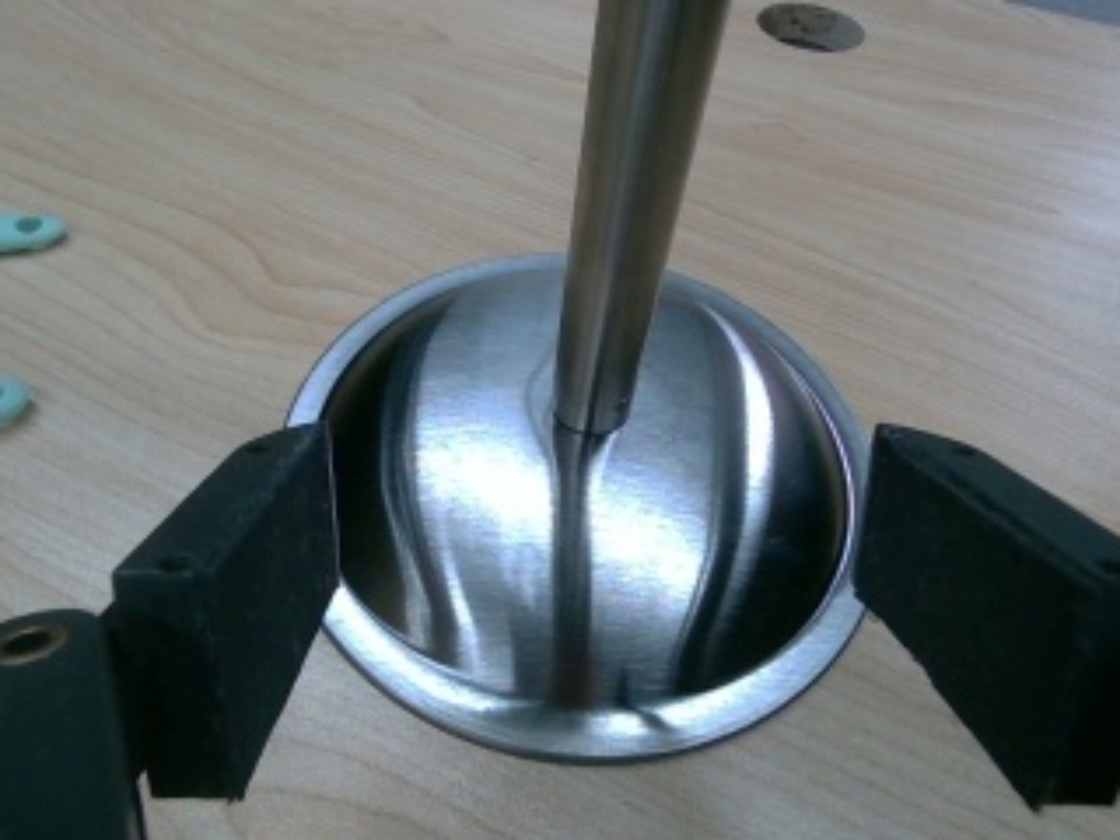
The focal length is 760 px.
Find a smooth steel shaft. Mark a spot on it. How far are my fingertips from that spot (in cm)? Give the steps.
Where the fingertips would meet: pixel (590, 478), depth ≈ 11.2 cm
Smooth steel shaft: pixel (663, 106), depth ≈ 11.2 cm
Ahead = object depth - fingertip depth = 11.2 - 11.2 = 0.0 cm
Right of the fingertips ≈ 1.1 cm
Down from the fingertips ≈ -5.5 cm
Total distance = √(ahead² + right² + down²) = √(0.0² + 1.1² + (-5.5)²) = 5.6 cm
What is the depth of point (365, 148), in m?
0.269
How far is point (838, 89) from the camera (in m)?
0.313
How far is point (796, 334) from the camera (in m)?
0.221
